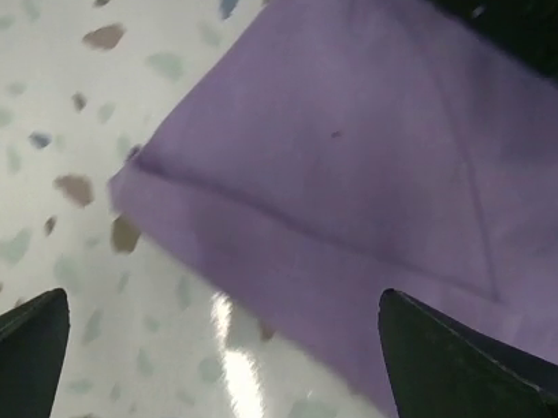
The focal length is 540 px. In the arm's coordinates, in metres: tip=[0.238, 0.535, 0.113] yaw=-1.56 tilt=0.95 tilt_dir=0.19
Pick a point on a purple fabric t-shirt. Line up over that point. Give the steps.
Purple fabric t-shirt: pixel (363, 152)
Going straight down, the gripper lands at: (272, 291)
Error right in the image ≈ 0.040 m
Error up in the image ≈ 0.059 m
Image right, in the arm's axes = (cos(yaw), sin(yaw)) = (cos(-1.56), sin(-1.56)) = (0.011, -1.000)
Image up, in the arm's axes = (-sin(yaw), cos(yaw)) = (1.000, 0.011)
Move = error right * image right + error up * image up = 0.040 * (0.011, -1.000) + 0.059 * (1.000, 0.011) = (0.059, -0.039) m
New position = tip + move = (0.238, 0.535) + (0.059, -0.039) = (0.297, 0.496) m
Length of the move = sqrt(0.059^2 + (-0.039)^2) = 0.071 m
Already lined up (within 0.02 m)? 0.071 >= 0.02, so no
